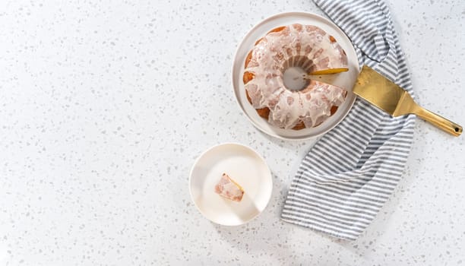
### Actual length of the cake server, please. I need it in m.
I'd guess 0.25 m.

### What width must the gripper clear to close on the cake server, in m?
That'd be about 0.06 m.

### teleop here, will the white round plate seen at (330,79) fit between the pads at 0.7 m open?
yes

### Depth to the cake server, please. I need it in m.
I'd estimate 1.43 m.

### Looking at the picture, what's the actual width of the small cake slice on plate seen at (229,188), in m?
Around 0.04 m, I'd say.

### How far does the camera sit from the white round plate seen at (330,79), in m?
Estimated at 1.43 m.

### Quick one: is the bundt cake under 0.1 m wide?
no

